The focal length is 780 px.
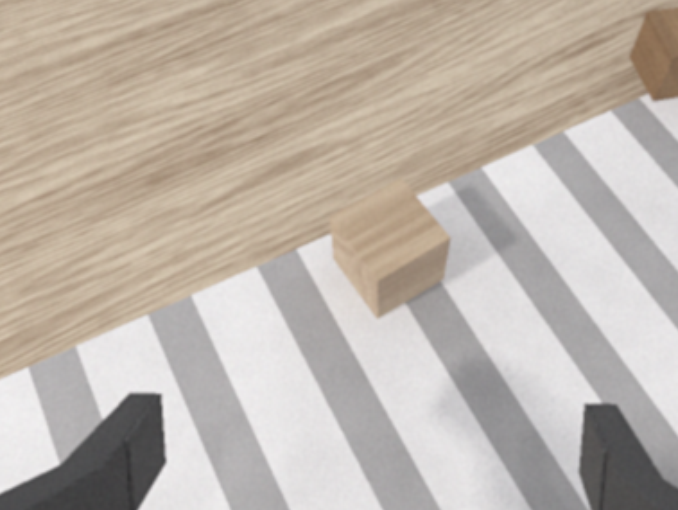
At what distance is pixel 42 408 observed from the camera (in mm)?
251

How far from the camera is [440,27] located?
328mm

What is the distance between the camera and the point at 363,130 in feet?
0.989

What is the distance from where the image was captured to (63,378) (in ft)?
0.838

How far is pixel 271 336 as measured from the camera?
0.259m

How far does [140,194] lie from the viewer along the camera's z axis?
289mm

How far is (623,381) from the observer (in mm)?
246

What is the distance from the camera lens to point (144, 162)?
0.973ft
